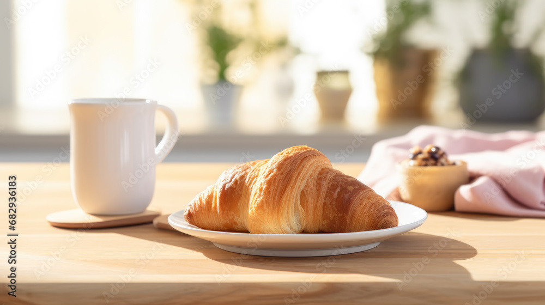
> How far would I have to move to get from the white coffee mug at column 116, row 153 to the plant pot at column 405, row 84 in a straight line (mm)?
1193 millimetres.
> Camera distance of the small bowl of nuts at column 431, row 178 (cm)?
83.2 centimetres.
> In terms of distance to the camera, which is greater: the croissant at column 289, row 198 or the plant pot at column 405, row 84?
The plant pot.
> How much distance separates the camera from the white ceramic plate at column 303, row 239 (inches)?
24.6 inches.
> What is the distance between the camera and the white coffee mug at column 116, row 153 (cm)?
76.5 centimetres.
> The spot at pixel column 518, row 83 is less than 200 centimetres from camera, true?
Yes.
